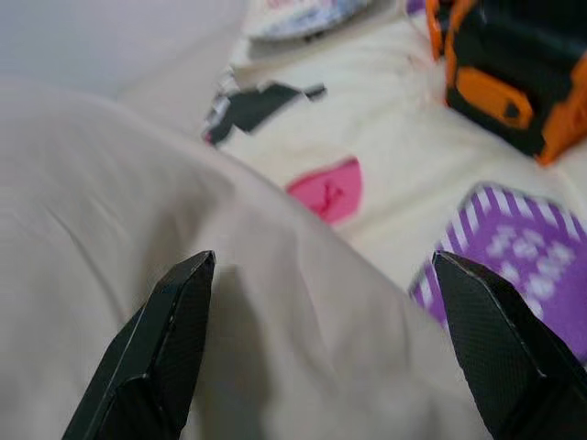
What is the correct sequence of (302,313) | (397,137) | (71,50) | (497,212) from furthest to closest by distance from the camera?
(71,50), (397,137), (497,212), (302,313)

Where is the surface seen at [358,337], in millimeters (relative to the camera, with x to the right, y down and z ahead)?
(22, 41, 125)

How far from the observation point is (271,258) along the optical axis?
153mm

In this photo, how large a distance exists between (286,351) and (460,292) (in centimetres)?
5.5

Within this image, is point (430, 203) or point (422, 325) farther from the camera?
point (430, 203)

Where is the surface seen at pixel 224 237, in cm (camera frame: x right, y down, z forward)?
(-2.9, 1.0, 15.7)

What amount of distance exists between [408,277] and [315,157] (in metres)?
0.131

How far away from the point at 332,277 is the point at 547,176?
12.8 centimetres

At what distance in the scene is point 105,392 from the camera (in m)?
0.065

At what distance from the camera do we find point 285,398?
0.107 meters

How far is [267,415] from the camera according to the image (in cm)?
10.4

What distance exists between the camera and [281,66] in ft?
1.378

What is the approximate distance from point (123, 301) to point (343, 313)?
0.073 meters

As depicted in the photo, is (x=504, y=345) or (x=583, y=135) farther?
(x=583, y=135)

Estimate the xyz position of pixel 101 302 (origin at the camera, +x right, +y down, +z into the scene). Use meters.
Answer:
(-0.052, 0.024, 0.101)

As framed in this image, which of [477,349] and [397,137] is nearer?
[477,349]

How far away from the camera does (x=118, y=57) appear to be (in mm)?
832

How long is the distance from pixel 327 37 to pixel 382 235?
0.298 metres

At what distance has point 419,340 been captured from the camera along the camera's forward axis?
12.9 centimetres

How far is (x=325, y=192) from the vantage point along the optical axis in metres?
0.232

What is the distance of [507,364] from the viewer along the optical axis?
0.246 ft

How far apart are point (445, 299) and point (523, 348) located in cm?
3.6

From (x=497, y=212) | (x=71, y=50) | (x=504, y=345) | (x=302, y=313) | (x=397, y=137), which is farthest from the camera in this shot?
(x=71, y=50)
